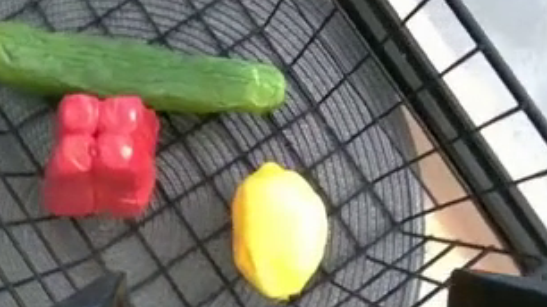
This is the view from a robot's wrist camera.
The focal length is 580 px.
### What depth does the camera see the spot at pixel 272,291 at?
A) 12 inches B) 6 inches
A

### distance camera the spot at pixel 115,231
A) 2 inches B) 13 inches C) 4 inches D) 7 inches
B

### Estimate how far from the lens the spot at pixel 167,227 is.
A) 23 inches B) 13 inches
B

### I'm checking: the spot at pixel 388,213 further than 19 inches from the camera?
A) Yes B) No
B

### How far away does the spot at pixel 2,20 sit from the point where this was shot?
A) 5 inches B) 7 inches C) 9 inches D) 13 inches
D

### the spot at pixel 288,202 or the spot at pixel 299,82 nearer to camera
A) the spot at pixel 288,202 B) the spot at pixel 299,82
A

